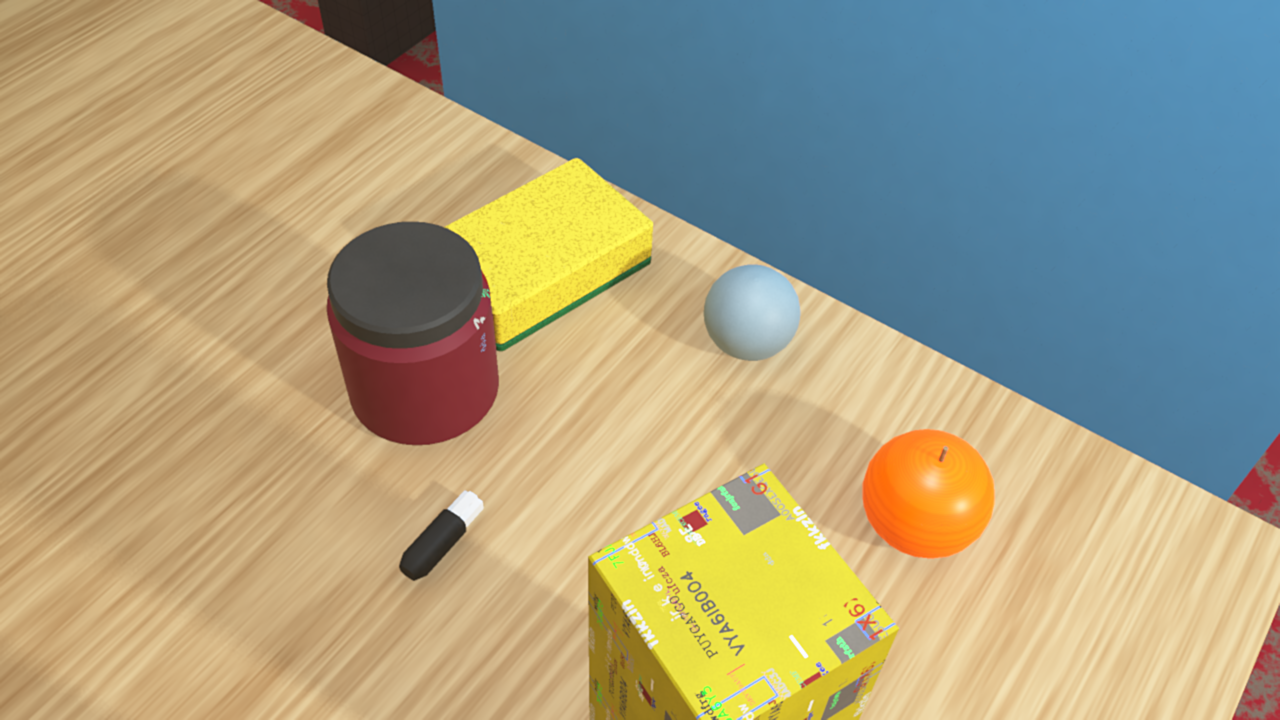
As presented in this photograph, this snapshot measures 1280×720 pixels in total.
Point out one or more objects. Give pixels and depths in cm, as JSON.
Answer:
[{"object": "plug", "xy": [439, 536], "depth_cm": 58.9}, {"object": "ball", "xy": [751, 312], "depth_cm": 64.2}]

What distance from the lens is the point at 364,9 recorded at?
81.12 inches

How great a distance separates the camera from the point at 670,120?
1.218 metres

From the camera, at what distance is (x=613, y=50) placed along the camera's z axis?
3.943 feet

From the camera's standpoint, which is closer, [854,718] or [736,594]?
[736,594]

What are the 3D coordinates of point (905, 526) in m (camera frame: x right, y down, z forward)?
(0.126, 0.079, 0.570)

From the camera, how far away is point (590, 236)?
69.1 centimetres

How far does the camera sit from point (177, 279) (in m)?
0.708

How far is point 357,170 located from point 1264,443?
79.0 cm

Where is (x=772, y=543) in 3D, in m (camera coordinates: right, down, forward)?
(0.043, 0.059, 0.384)

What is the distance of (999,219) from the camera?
1048mm

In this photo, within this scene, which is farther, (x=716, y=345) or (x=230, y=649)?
(x=716, y=345)

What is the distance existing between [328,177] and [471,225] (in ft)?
0.429

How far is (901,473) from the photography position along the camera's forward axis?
1.876 ft

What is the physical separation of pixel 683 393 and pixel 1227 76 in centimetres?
48.1

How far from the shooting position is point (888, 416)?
66.0cm

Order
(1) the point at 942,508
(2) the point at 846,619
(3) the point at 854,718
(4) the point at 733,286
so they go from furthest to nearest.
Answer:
(4) the point at 733,286, (1) the point at 942,508, (3) the point at 854,718, (2) the point at 846,619

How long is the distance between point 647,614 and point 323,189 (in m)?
0.479
